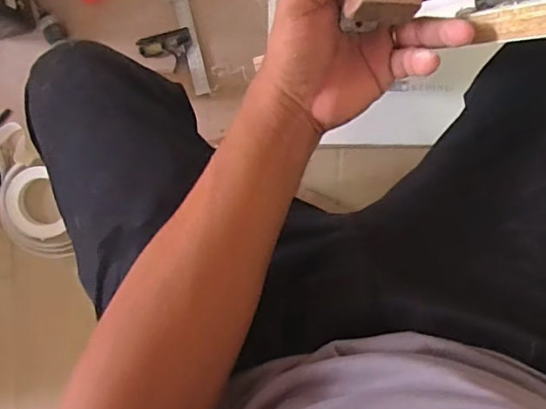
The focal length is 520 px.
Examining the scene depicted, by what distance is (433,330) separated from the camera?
0.362 m

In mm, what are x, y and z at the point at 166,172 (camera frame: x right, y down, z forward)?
(-92, -28, 453)

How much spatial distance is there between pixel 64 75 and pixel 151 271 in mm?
272

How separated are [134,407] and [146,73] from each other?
1.202 ft

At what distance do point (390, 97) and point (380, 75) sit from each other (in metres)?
0.599

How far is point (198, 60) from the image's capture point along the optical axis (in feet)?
2.984

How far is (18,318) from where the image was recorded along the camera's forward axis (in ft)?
3.523

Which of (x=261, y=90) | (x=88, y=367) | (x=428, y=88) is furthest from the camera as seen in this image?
(x=428, y=88)

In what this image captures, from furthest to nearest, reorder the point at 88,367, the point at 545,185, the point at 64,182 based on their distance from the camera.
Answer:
the point at 64,182, the point at 545,185, the point at 88,367

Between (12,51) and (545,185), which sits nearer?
(545,185)

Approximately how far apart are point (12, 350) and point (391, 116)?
909mm

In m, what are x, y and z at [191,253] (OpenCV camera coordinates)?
(-0.049, 0.029, 0.316)

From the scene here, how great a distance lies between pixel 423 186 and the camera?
45.5cm

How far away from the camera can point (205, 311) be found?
310 mm

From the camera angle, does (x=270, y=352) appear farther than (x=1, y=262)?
No

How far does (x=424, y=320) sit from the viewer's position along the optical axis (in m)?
0.364

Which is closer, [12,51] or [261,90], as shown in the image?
[261,90]

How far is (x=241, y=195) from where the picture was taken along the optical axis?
337 mm

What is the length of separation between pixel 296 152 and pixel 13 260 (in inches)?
32.72

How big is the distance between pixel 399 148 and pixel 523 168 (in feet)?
1.779

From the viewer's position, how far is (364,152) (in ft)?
3.187

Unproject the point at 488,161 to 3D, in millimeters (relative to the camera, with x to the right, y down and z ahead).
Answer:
(187, -38, 438)

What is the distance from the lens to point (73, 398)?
0.945 ft
